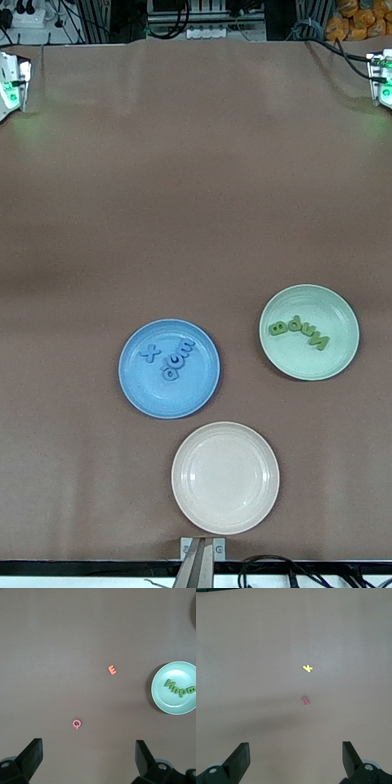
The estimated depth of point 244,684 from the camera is 63.4 centimeters.
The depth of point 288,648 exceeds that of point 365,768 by 51.6 centimeters.
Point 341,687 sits 61.4 centimeters from the camera.
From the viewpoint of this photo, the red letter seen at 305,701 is 62.3 centimeters away.
